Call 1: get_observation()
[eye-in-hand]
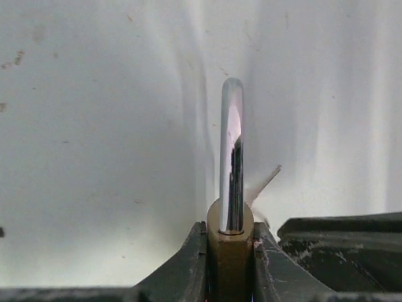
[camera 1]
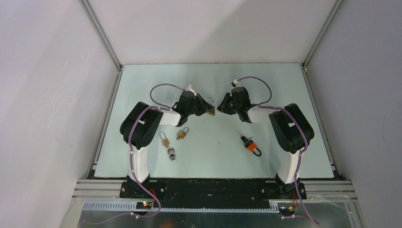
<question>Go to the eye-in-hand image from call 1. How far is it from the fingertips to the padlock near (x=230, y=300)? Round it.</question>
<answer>4 centimeters.</answer>
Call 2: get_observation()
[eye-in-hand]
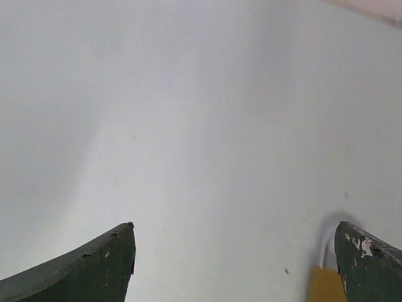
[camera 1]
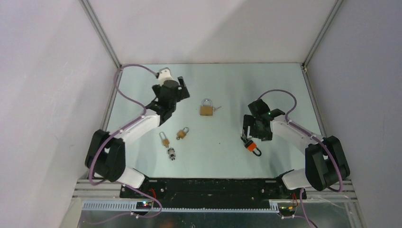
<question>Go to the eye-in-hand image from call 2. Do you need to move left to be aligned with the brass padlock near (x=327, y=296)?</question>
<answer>Nope.</answer>
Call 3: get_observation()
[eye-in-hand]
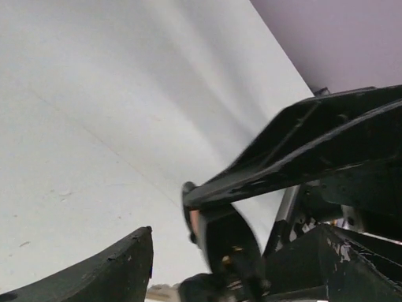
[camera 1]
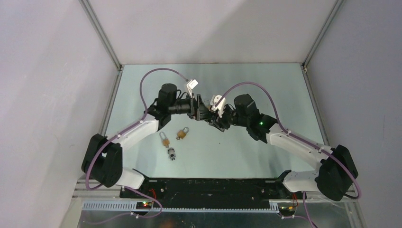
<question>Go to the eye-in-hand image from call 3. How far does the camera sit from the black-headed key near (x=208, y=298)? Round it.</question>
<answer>14 centimeters.</answer>
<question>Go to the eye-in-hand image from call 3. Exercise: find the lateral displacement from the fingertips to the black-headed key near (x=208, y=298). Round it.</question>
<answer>1 centimeter left.</answer>
